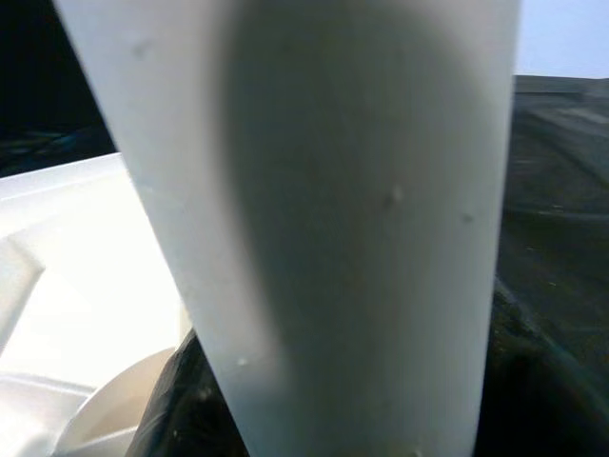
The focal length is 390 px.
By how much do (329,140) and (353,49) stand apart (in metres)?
0.01

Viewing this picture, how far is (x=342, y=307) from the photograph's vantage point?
0.178ft

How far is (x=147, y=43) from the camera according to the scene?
0.05 m

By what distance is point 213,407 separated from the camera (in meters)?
0.06

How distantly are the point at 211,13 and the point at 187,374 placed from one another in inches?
2.06

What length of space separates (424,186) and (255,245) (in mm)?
25

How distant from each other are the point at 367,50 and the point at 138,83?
0.03 meters

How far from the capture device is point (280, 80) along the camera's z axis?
4.7cm

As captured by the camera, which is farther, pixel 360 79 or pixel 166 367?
pixel 166 367

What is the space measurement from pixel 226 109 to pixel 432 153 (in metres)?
0.03

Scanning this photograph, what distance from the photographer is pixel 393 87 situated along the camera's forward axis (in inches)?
1.89

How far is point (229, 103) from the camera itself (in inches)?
1.89

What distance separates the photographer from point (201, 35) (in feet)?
0.15

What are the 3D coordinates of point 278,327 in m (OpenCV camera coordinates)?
(-0.004, 0.015, 0.056)

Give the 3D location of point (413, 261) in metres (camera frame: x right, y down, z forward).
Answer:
(0.015, 0.005, 0.054)

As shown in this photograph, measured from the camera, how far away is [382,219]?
2.02 inches

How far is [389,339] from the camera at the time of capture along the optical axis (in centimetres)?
5.7

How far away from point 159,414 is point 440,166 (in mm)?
56

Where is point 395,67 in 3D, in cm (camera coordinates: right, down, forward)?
(1.1, -1.9, 4.7)

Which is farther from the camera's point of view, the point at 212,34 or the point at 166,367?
the point at 166,367
